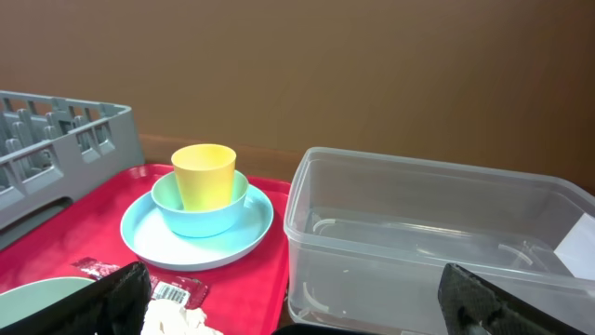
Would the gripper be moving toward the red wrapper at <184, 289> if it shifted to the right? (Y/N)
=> N
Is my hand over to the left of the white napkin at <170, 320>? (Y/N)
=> N
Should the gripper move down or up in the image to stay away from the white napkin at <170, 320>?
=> up
